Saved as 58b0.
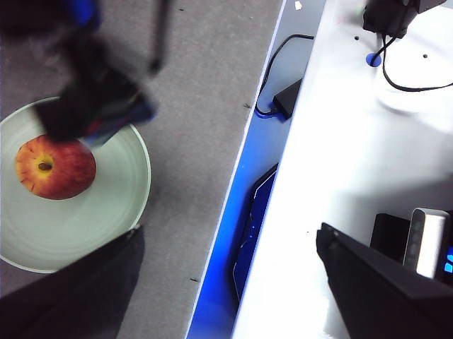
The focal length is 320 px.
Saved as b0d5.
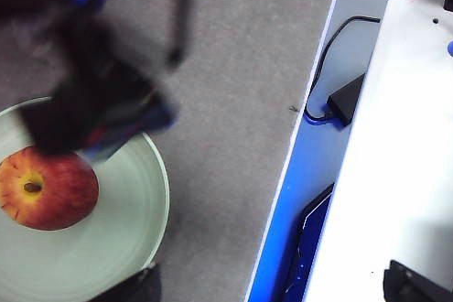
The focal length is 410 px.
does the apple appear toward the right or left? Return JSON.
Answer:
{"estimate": "left"}
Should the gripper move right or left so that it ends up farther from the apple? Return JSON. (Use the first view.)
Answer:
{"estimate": "right"}
